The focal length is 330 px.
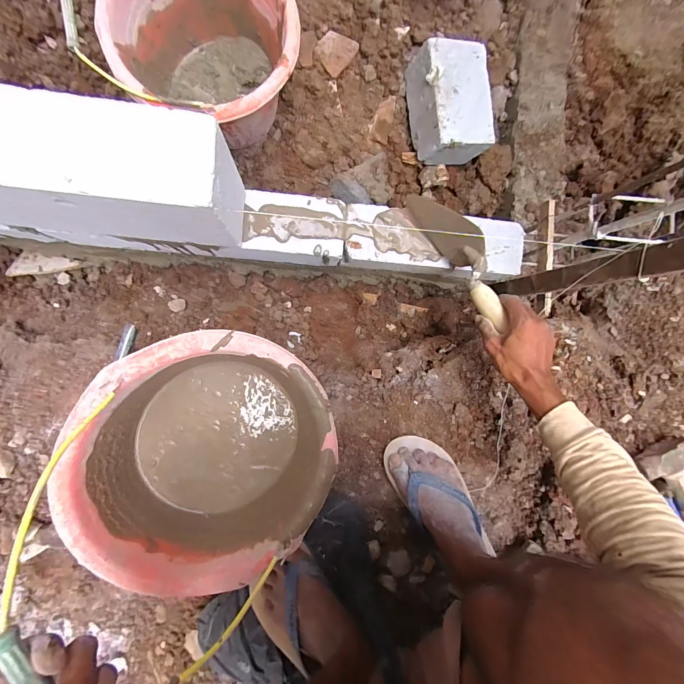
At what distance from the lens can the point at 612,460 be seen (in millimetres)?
371

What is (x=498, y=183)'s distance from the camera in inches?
30.46

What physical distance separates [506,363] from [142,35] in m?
0.788

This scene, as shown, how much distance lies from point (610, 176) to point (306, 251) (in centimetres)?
73.5

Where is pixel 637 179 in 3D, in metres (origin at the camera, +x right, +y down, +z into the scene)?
(0.665, -0.366, 0.746)

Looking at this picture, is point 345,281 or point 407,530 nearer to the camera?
point 407,530

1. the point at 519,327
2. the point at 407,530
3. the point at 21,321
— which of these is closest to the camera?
the point at 519,327

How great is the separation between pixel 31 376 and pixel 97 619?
1.262 ft

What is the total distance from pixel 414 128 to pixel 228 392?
668 millimetres

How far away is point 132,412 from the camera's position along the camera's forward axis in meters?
0.418

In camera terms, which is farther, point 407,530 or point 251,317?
point 251,317

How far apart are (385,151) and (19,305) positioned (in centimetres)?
81.4

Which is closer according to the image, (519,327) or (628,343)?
(519,327)

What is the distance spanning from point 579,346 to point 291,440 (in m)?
0.578

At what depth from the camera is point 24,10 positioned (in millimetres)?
606

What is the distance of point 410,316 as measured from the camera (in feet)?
2.468

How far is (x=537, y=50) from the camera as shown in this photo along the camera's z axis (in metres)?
0.757

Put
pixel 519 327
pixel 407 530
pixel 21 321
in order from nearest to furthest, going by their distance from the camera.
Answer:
1. pixel 519 327
2. pixel 407 530
3. pixel 21 321

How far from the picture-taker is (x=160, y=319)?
2.187ft

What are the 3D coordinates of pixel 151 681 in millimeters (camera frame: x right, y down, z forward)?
(-282, 502, 499)

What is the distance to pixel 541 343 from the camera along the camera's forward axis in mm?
448

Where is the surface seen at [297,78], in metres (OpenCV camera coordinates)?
(-0.093, -0.552, 0.693)

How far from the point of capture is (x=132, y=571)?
14.44 inches
